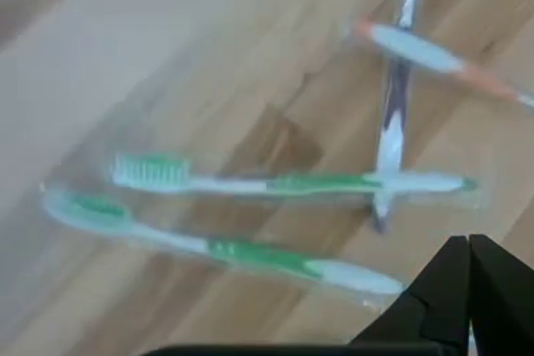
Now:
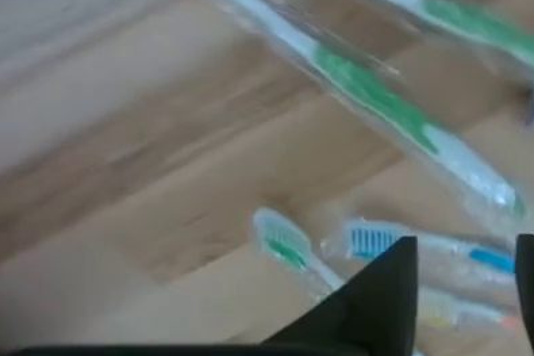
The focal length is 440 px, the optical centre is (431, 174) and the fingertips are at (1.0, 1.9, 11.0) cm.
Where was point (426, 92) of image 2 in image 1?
[299, 238]
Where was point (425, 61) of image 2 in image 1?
[288, 219]
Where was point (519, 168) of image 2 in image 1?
[391, 261]
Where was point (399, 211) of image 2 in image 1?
[326, 332]
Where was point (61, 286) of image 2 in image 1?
out of view
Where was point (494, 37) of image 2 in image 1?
[322, 186]
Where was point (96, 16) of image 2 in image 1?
[40, 289]
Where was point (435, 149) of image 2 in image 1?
[320, 275]
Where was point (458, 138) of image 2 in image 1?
[335, 260]
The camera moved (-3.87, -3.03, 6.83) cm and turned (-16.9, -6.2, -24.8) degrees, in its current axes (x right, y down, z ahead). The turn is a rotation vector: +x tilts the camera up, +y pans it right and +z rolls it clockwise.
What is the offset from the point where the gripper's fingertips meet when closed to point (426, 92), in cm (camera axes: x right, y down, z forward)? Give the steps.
Match in image 1: (299, 238)
Lens distortion: small
Without the rotation = (299, 238) rotated by (16.9, 6.2, 24.8) degrees = (360, 60)
Parallax in x = 360 - 426 = -66 px
Pixels from centre = 360 - 431 = -71 px
Depth = (focal length * move right - pixels from centre * move ahead) / parallax = (440 * (-3.87) - (-71) * 6.83) / (-66) = (-1702.8 - (-484.93)) / (-66) = -1217.87 / (-66) = 18.5 cm
Right of the camera = (x - centre x) * depth / focal length = (426 - 431) * 18.5 / 440 = -0.2 cm
Down from the camera = (y - centre y) * depth / focal length = (92 - 174) * 18.5 / 440 = -3.4 cm
Offset = (right, down, depth) - fingertips = (-0.2, -3.4, 18.5) - (1.0, 1.9, 11.0) = (-1.2, -5.3, 7.5) cm
Between the fingers? no
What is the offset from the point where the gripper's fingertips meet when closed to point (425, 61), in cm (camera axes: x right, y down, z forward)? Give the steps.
Match in image 1: (288, 219)
Lens distortion: small
Without the rotation = (288, 219) rotated by (16.9, 6.2, 24.8) degrees = (357, 38)
Parallax in x = 357 - 425 = -68 px
Pixels from centre = 357 - 431 = -74 px
Depth = (focal length * move right - pixels from centre * move ahead) / parallax = (440 * (-3.87) - (-74) * 6.83) / (-68) = (-1702.8 - (-505.42)) / (-68) = -1197.38 / (-68) = 17.6 cm
Right of the camera = (x - centre x) * depth / focal length = (425 - 431) * 17.6 / 440 = -0.2 cm
Down from the camera = (y - centre y) * depth / focal length = (61 - 174) * 17.6 / 440 = -4.5 cm
Offset = (right, down, depth) - fingertips = (-0.2, -4.5, 17.6) - (1.0, 1.9, 11.0) = (-1.2, -6.4, 6.6) cm
Between the fingers? no
